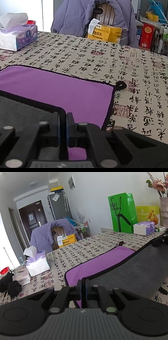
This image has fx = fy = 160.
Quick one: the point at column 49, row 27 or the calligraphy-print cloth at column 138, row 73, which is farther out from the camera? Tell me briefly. Farther: the point at column 49, row 27
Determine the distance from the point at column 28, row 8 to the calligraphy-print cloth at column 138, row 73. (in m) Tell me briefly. About 2.96 m apart.
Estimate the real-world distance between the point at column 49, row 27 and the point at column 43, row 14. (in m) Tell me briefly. About 0.27 m.
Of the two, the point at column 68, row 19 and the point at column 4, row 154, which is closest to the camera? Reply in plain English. The point at column 4, row 154, by the look of it.
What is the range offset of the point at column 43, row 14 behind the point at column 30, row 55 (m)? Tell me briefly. by 2.26 m
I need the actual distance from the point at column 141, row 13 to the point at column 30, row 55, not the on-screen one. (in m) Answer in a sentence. I'd say 2.75 m.
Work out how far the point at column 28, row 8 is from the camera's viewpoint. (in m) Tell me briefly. About 2.74 m from the camera.
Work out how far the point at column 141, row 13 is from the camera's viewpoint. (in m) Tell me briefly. Around 2.64 m.
